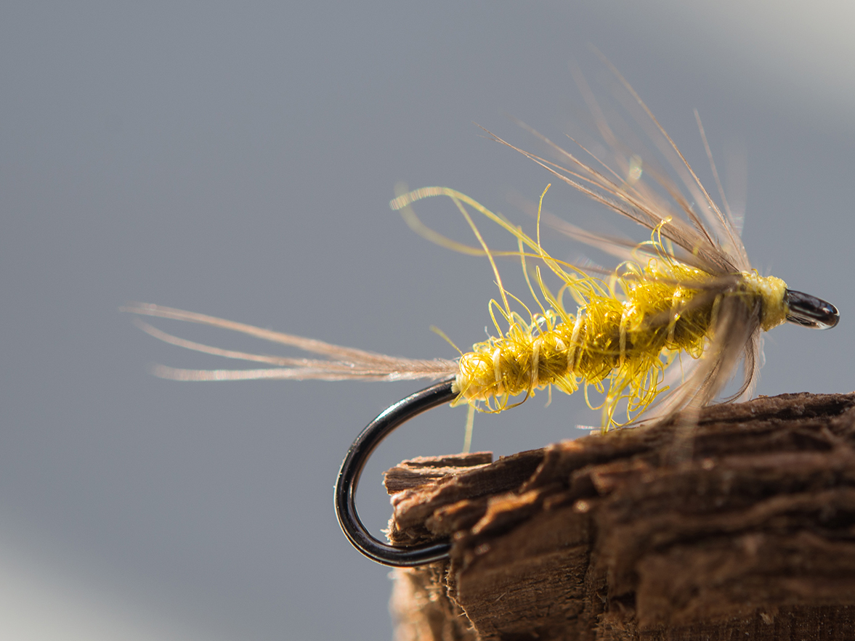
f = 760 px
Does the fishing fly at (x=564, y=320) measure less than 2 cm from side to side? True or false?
true
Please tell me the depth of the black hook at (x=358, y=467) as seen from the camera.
2.4 cm
